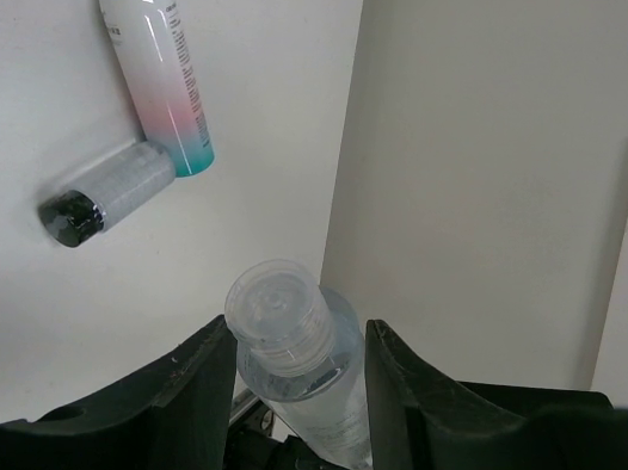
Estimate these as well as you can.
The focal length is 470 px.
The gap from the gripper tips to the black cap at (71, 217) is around 7 in.
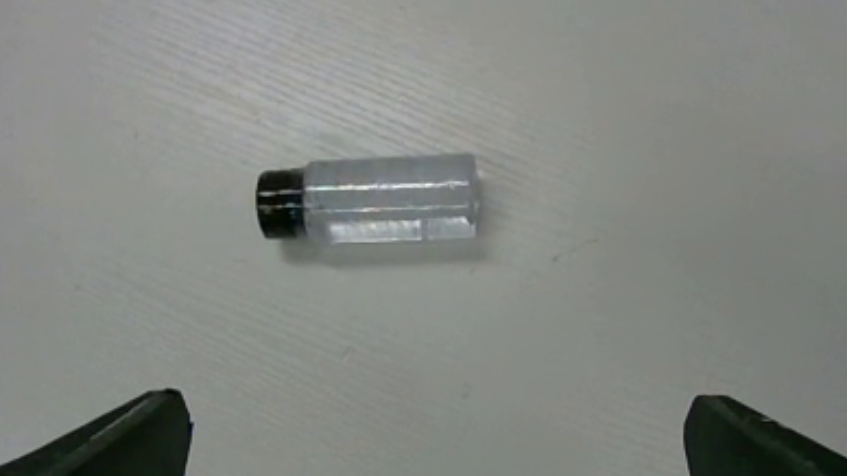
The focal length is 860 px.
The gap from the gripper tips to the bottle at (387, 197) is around 8 in.
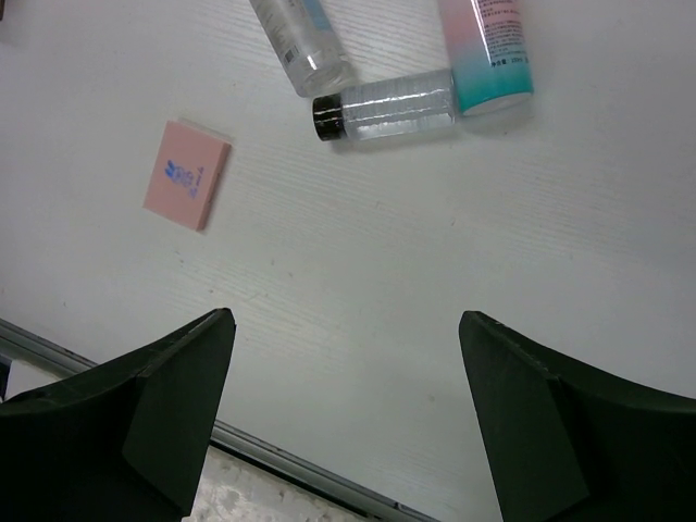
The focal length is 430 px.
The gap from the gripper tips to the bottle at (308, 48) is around 8 in.
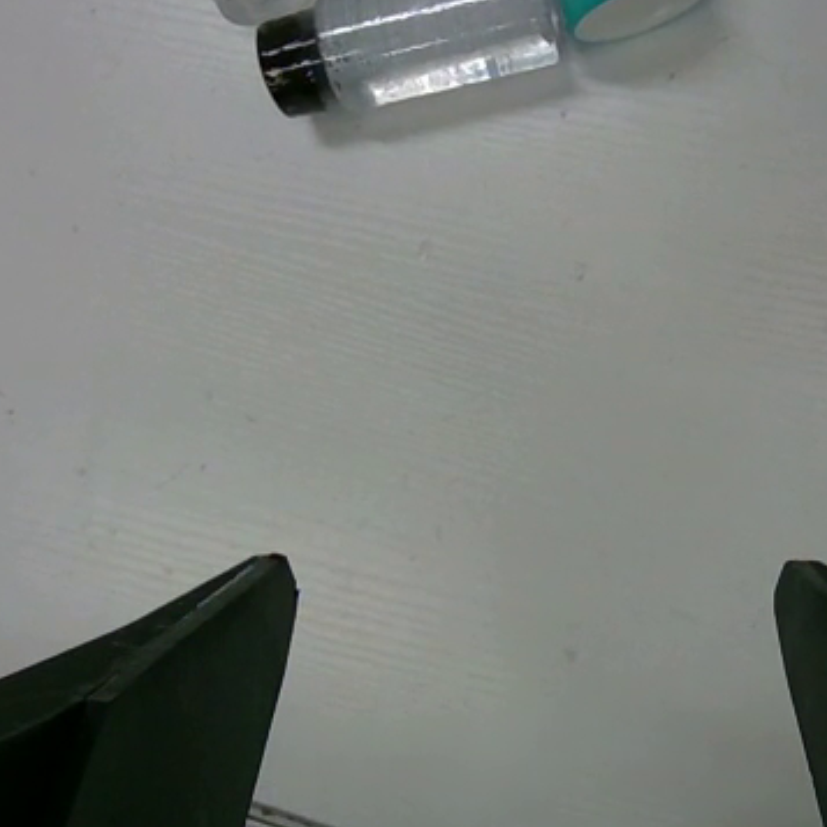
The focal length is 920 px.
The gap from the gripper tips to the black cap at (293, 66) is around 8 in.
